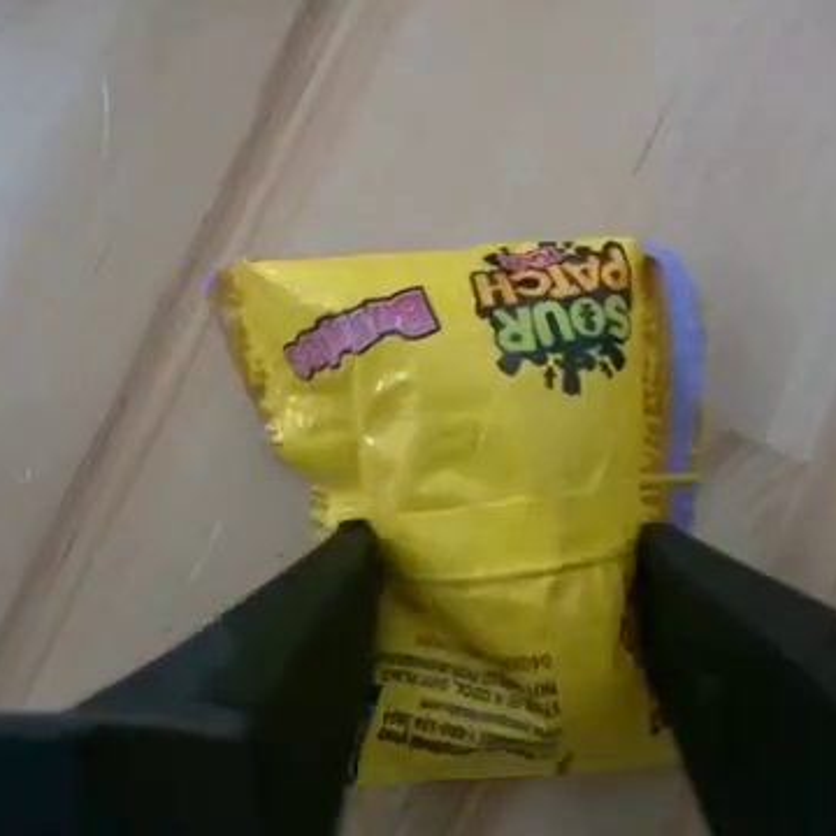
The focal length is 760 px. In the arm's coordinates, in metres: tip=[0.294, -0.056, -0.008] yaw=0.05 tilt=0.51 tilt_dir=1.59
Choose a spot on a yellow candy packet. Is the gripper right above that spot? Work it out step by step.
Yellow candy packet: pixel (467, 523)
Spot straight below the gripper: (508, 556)
Offset right in the image ≈ -0.007 m
Offset up in the image ≈ 0.004 m
Image right, in the arm's axes = (cos(yaw), sin(yaw)) = (cos(0.05), sin(0.05)) = (0.999, 0.050)
Image up, in the arm's axes = (-sin(yaw), cos(yaw)) = (-0.050, 0.999)
Move = offset right · image right + offset up · image up = -0.007 · (0.999, 0.050) + 0.004 · (-0.050, 0.999) = (-0.007, 0.004) m
Goal = tip + move = (0.294, -0.056) + (-0.007, 0.004) = (0.287, -0.052) m
Length of the move = √((-0.007)² + 0.004²) = 0.008 m
Lined up (within 0.02 m)? 0.008 < 0.02, so yes
